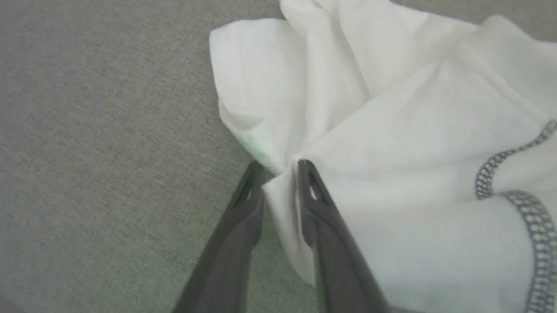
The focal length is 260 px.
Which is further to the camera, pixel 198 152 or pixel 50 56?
pixel 50 56

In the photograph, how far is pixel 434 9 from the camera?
0.17 meters

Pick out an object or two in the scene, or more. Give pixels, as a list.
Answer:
- garment [412,154]

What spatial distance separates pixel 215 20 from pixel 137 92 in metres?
0.07

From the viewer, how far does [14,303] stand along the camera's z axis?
117mm

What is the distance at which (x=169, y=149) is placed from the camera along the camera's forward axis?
0.14m

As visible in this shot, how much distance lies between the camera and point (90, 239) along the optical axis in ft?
0.42

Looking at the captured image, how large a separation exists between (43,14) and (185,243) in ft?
0.66

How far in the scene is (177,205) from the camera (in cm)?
13.2

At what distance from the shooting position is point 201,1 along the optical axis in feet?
0.58

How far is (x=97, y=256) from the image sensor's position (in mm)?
124

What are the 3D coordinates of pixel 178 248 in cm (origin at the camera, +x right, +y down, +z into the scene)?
(-4.8, 4.4, 12.6)

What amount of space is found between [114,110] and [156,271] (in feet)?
0.31

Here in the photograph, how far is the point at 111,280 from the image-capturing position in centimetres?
12.1

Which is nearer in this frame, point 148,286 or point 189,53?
point 148,286

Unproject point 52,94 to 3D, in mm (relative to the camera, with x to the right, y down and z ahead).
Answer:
(-140, -38, 155)

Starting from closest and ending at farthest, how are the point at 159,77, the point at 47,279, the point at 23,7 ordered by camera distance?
the point at 47,279 < the point at 159,77 < the point at 23,7

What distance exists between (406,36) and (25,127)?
22.9 centimetres
